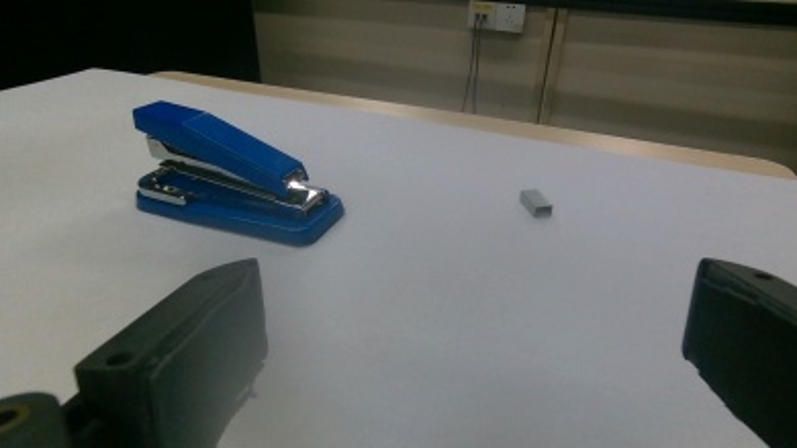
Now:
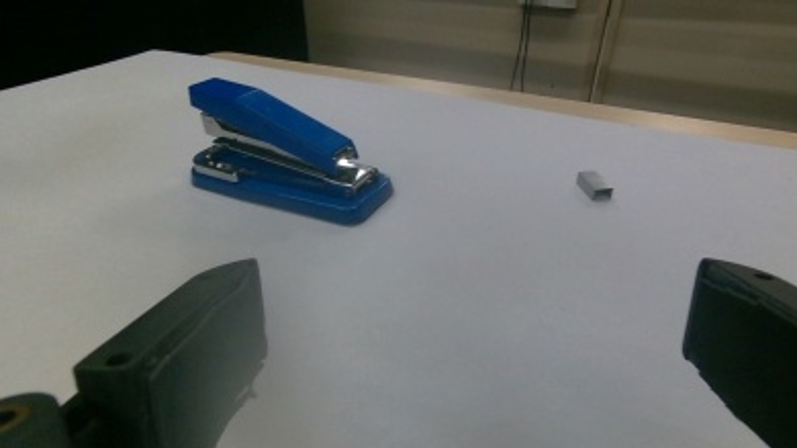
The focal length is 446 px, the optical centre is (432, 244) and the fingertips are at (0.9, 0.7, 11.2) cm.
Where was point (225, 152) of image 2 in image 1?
[172, 175]
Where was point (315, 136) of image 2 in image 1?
[264, 158]
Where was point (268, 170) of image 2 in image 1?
[217, 193]
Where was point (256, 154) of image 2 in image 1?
[204, 177]
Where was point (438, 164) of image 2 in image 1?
[388, 185]
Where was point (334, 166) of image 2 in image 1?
[284, 189]
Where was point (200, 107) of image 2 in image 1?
[145, 130]
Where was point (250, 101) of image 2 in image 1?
[197, 124]
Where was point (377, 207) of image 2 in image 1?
[328, 228]
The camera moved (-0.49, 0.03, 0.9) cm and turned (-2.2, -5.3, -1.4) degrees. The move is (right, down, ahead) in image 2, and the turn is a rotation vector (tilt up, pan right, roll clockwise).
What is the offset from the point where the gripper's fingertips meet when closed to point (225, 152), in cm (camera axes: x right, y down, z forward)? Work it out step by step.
Same point in image 1: (172, 175)
Lens distortion: small
Without the rotation = (172, 175) rotated by (2.2, 5.3, 1.4) degrees = (225, 155)
Shift in y = 155 - 152 = 3 px, too small to triangulate
Depth by eye ≈ 28.7 cm
Right of the camera = (x - centre x) * depth / focal length = (225 - 432) * 28.7 / 446 = -13.3 cm
Down from the camera = (y - centre y) * depth / focal length = (152 - 244) * 28.7 / 446 = -5.9 cm
From the fingertips = (right, down, depth) - fingertips = (-13.3, -5.9, 28.7) - (0.9, 0.7, 11.2) = (-14.2, -6.6, 17.5) cm
Would the fingertips close on that exact spot? no
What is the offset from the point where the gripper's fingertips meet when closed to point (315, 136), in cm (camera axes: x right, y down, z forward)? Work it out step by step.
Same point in image 1: (264, 158)
Lens distortion: small
Without the rotation = (264, 158) rotated by (2.2, 5.3, 1.4) degrees = (311, 139)
Shift in x = 311 - 315 = -4 px, too small to triangulate
Depth by eye ≈ 25.8 cm
Right of the camera = (x - centre x) * depth / focal length = (315 - 432) * 25.8 / 446 = -6.8 cm
Down from the camera = (y - centre y) * depth / focal length = (136 - 244) * 25.8 / 446 = -6.2 cm
From the fingertips = (right, down, depth) - fingertips = (-6.8, -6.2, 25.8) - (0.9, 0.7, 11.2) = (-7.7, -6.9, 14.6) cm
Would the fingertips close on that exact spot? no
